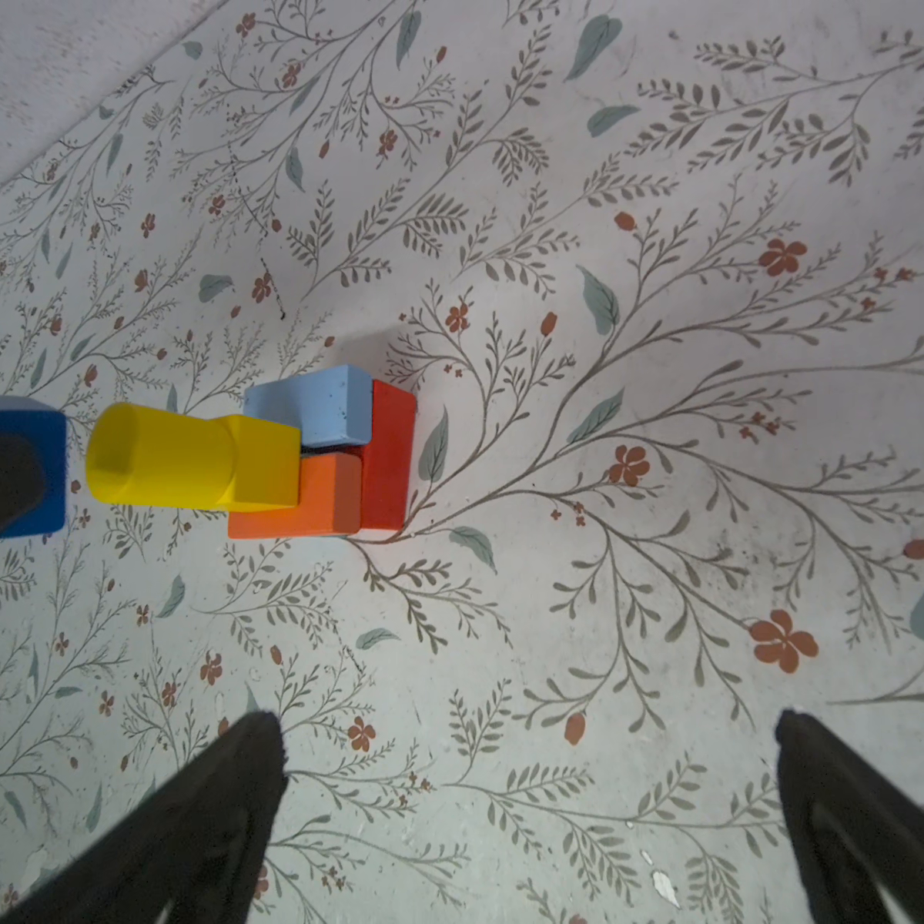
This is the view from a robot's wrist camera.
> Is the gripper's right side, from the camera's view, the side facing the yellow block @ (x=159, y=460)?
No.
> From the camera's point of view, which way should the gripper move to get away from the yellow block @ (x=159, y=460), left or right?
Right.
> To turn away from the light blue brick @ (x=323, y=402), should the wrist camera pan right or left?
Right.
